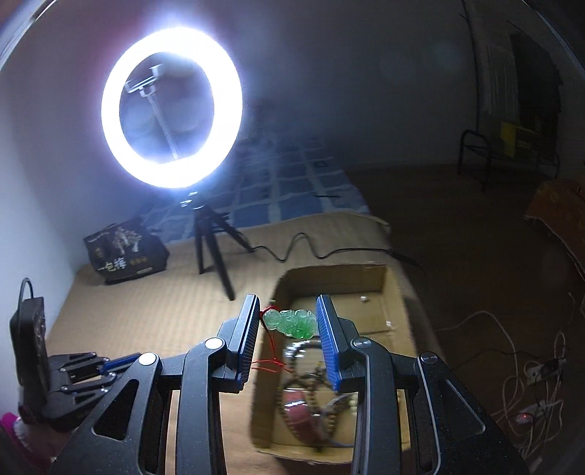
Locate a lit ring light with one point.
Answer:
[172, 109]

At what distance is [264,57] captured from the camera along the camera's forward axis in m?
1.07

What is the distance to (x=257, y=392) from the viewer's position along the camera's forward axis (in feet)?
0.68

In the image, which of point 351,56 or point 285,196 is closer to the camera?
point 285,196

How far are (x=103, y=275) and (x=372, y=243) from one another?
2.322 feet

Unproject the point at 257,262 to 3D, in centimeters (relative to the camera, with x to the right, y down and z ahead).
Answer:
(-6.4, 4.1, 47.4)

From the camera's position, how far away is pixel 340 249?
450 mm

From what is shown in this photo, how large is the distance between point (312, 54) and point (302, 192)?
109.0 cm

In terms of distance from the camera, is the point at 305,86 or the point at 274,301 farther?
the point at 305,86

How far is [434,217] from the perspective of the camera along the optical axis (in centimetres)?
99.0

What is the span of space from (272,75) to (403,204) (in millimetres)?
1142

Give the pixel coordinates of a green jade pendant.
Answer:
(290,322)

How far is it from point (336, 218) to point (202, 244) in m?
0.32

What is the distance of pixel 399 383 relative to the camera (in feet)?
0.20

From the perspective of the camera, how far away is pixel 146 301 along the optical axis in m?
0.43

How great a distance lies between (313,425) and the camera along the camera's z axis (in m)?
0.17

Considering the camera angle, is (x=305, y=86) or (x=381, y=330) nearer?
(x=381, y=330)

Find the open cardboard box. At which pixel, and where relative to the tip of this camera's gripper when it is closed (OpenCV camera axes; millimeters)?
[393, 289], offset (149, 29, 162)

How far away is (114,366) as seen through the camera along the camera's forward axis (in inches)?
6.68

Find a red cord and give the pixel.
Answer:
(273, 361)

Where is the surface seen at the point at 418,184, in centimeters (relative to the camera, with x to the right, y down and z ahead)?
(86.8, -39.0, 128.1)
